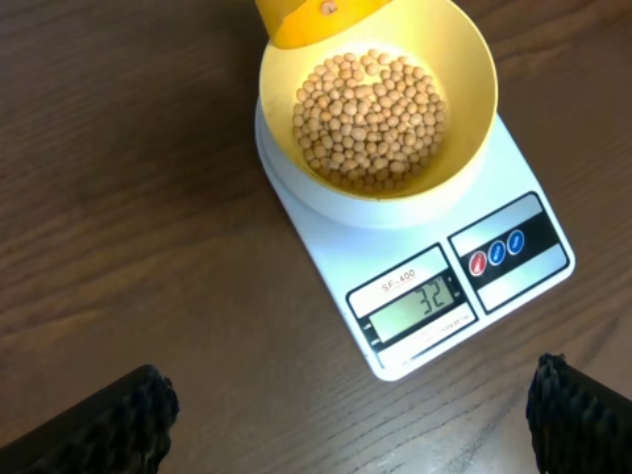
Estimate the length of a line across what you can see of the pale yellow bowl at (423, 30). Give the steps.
Physical size ≈ 11.9 cm
Opposite edges: (278, 143), (494, 66)
Apparent size = √((494 − 278)² + (143 − 66)²) = 229 px
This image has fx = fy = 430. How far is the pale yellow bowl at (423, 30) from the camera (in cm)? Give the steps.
Depth = focal length × physical size / apparent size = 430 × 11.9 / 229 = 22.3 cm
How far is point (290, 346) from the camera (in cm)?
27.0
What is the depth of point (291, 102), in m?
0.24
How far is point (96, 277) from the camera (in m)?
0.27
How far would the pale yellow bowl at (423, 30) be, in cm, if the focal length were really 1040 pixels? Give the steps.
Depth = focal length × physical size / apparent size = 1040 × 11.9 / 229 = 54.0 cm
